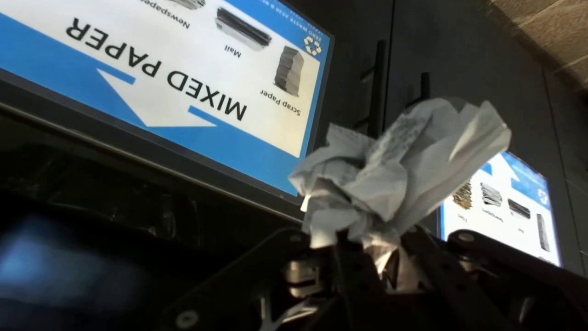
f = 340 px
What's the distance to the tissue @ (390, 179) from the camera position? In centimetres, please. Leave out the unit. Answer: 12.0
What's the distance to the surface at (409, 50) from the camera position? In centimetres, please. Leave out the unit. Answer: 49.9
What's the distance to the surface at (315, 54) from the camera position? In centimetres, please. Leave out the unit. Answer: 38.7
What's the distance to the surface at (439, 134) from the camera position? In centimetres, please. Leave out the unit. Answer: 12.3
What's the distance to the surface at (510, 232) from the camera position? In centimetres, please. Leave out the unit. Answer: 48.9
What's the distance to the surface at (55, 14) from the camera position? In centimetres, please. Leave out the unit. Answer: 25.2
